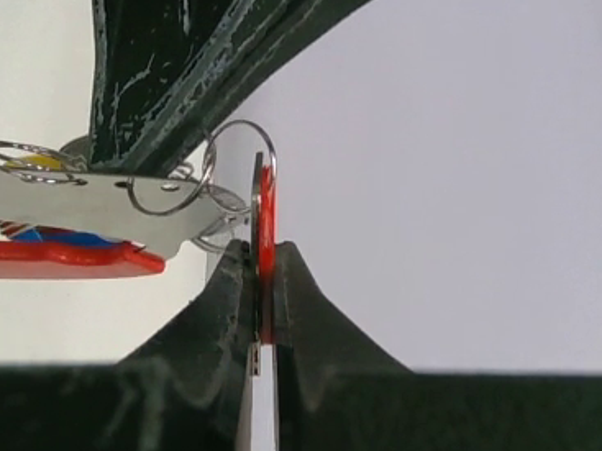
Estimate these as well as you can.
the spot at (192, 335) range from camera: 9.0 centimeters.
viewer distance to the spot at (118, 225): 14.4 centimeters.
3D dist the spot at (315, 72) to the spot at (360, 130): 12.0 centimeters.
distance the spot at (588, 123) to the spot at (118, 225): 73.8 centimeters.
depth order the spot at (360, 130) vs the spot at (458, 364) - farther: The spot at (360, 130).
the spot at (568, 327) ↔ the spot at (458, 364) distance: 12.4 centimeters.
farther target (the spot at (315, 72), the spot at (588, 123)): The spot at (315, 72).
